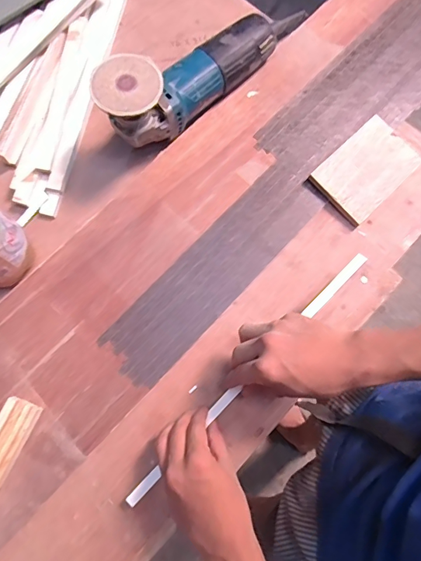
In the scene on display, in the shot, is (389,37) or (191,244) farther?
(389,37)

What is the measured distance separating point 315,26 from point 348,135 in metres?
0.179

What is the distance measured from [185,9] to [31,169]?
1.096 feet

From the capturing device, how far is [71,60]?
578 millimetres

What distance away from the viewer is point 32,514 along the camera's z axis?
45.2cm

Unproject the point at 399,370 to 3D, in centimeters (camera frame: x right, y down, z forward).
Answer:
(16.5, 7.9, 36.3)

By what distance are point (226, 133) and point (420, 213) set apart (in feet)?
0.905

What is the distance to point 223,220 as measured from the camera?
1.766 ft

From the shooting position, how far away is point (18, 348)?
49.6 cm

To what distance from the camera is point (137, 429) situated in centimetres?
48.2

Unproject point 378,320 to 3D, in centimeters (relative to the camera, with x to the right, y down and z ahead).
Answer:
(55.1, 13.0, 136.9)

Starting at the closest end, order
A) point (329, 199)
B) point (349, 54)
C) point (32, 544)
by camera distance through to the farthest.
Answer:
1. point (32, 544)
2. point (329, 199)
3. point (349, 54)

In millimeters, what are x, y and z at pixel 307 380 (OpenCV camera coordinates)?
(88, 91, 380)

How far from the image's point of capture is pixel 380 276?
52.7 centimetres

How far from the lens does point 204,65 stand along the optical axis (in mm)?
524

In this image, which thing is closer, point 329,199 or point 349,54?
point 329,199

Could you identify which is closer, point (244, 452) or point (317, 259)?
point (244, 452)

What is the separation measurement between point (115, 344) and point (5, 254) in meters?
0.155

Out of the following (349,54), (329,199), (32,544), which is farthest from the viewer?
(349,54)

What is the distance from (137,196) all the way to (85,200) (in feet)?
0.228

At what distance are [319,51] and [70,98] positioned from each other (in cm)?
35.1

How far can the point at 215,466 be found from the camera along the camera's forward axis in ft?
1.290

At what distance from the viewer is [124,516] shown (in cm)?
45.7
